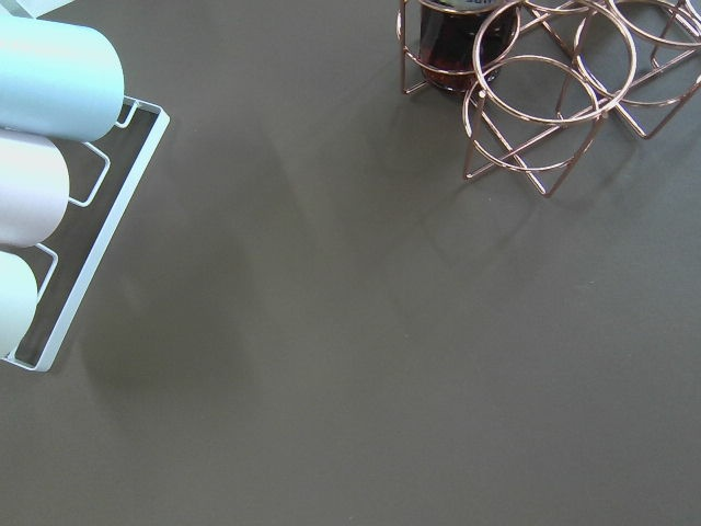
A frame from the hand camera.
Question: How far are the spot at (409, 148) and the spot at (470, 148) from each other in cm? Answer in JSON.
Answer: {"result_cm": 7.2}

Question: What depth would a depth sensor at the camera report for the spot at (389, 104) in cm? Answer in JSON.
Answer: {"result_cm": 41.6}

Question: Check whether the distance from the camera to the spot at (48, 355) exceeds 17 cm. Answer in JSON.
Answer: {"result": true}

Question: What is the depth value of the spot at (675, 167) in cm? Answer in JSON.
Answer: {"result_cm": 37.7}

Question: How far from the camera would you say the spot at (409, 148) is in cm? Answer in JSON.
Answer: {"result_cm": 40.4}

